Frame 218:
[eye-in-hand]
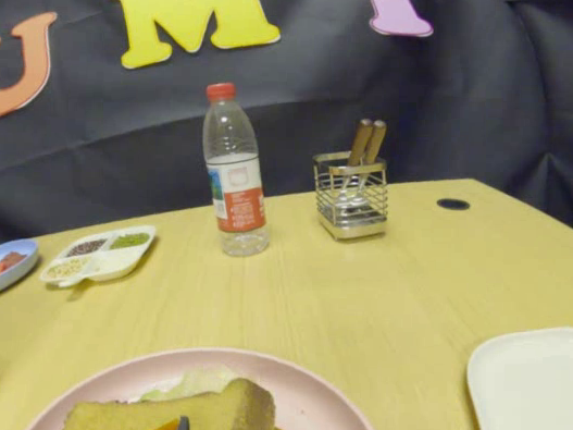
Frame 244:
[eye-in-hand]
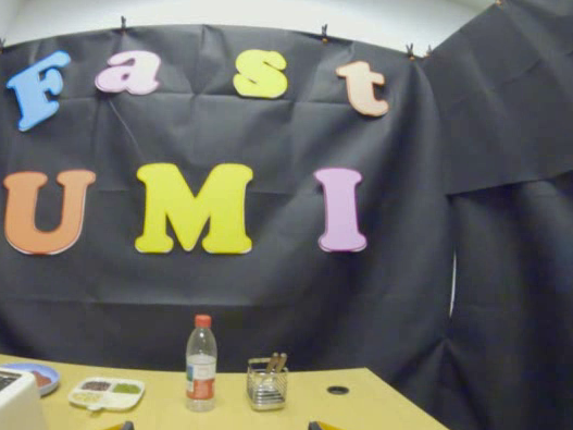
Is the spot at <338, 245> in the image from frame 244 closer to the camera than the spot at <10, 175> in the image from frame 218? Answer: No.
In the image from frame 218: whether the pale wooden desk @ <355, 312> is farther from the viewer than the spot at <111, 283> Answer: No.
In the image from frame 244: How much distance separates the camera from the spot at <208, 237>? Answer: Around 101.5 centimetres.
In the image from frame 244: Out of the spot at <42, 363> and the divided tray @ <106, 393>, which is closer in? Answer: The divided tray @ <106, 393>.
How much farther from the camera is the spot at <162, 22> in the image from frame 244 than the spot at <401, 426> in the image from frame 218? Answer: 100.6 centimetres.
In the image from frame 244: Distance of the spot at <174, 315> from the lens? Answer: Around 92.9 centimetres.
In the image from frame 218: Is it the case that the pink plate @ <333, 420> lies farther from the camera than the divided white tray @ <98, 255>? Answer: No.
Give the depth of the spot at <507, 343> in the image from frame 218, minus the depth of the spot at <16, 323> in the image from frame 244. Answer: -58.4 centimetres.
